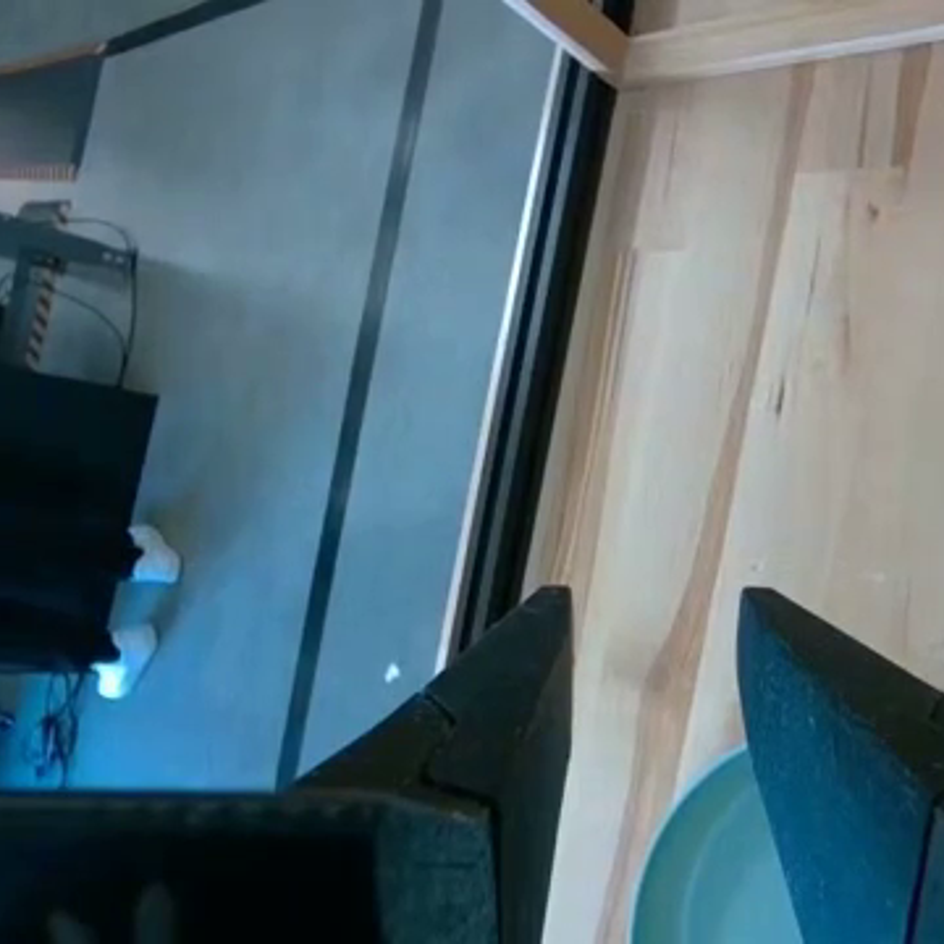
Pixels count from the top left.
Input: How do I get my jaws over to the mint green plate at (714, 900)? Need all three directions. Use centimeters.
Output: right by 3.5 cm, down by 19.3 cm, forward by 14.0 cm
